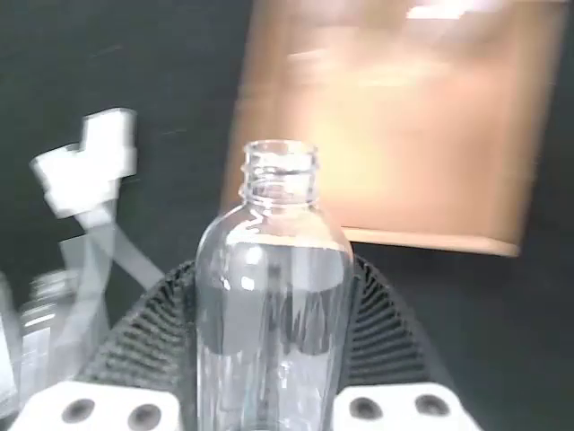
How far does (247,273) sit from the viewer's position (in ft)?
0.348

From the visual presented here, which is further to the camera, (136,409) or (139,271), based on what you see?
(139,271)

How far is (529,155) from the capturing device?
278 mm

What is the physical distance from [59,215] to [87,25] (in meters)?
0.131

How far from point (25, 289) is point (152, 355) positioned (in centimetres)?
24.1

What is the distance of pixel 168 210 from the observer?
0.918 feet

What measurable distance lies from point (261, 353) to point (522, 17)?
0.293m

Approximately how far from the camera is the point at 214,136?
0.916 feet

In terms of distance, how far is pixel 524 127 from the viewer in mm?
278

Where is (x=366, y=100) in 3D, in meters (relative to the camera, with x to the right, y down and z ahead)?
(0.058, -0.076, 0.281)

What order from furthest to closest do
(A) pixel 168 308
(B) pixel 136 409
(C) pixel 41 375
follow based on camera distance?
(C) pixel 41 375, (A) pixel 168 308, (B) pixel 136 409

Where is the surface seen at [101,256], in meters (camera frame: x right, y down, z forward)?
(-0.123, 0.031, 0.280)

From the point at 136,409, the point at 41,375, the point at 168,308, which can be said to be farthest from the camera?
the point at 41,375

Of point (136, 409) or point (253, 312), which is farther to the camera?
point (253, 312)

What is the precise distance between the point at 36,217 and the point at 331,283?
251mm

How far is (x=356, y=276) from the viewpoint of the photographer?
0.118 metres

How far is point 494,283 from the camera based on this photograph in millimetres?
280

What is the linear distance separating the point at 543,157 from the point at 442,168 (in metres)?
0.068

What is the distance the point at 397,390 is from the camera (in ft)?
0.259

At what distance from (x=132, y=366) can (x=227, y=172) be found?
7.90 inches

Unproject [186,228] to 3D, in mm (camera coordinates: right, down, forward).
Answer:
(-65, 12, 280)

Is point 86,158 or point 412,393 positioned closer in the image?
point 412,393

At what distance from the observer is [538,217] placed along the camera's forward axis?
27.9 centimetres
